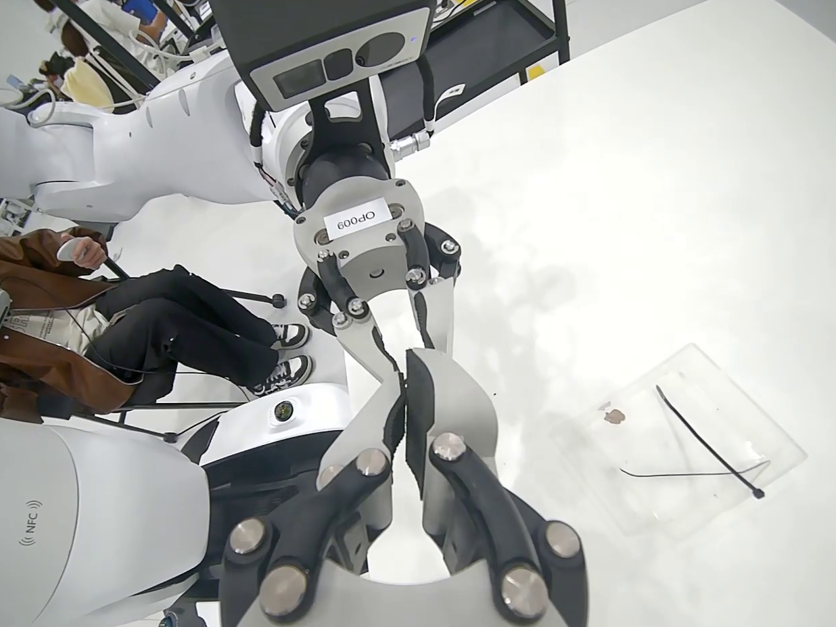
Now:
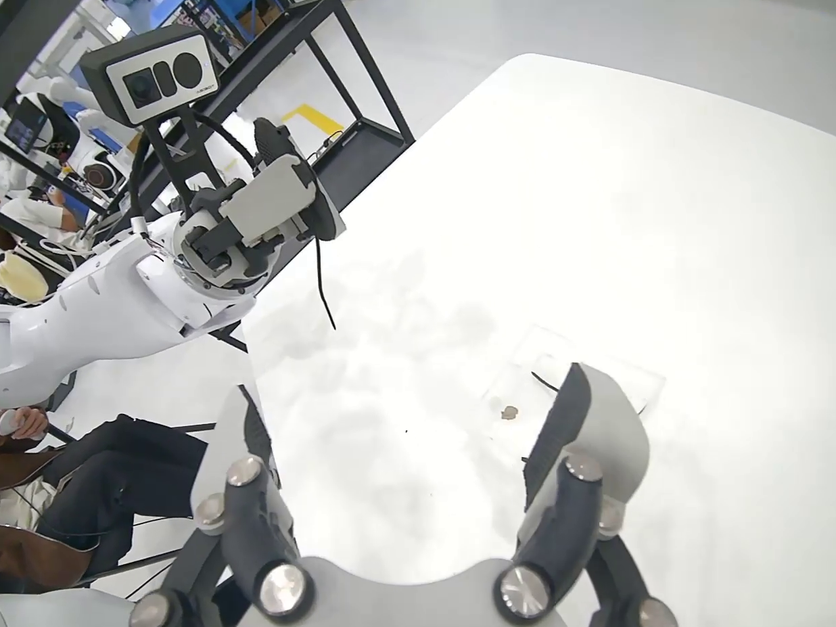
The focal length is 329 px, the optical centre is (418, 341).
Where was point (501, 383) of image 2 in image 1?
[615, 383]
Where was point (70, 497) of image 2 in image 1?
[123, 334]
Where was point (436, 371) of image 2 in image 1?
[543, 345]
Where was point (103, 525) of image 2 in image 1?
[149, 365]
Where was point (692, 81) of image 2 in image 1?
out of view
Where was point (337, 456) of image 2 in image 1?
hidden
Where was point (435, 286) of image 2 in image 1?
[567, 248]
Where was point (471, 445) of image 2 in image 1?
[563, 433]
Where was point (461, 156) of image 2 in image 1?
[639, 92]
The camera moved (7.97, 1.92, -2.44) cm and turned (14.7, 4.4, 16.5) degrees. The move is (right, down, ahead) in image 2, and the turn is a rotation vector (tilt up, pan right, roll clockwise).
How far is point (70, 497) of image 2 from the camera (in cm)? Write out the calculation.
Same point in image 1: (123, 334)
Lens distortion: too large to triangulate
Depth by eye ≈ 74.3 cm
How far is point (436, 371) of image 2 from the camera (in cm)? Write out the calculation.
Same point in image 1: (543, 345)
Lens distortion: small
Corrected for the turn = (543, 345) rotated by (-14.7, -4.4, -16.5) degrees = (526, 396)
Shift in x = 526 − 436 = 90 px
Pixels from centre = 526 − 418 = 108 px
Depth = (focal length × move right − pixels from centre × move ahead) ÷ shift = (329 × 7.97 − 108 × (-2.44)) ÷ 90 = (2622.13 − (-263.52)) ÷ 90 = 2885.65 ÷ 90 = 32.1 cm
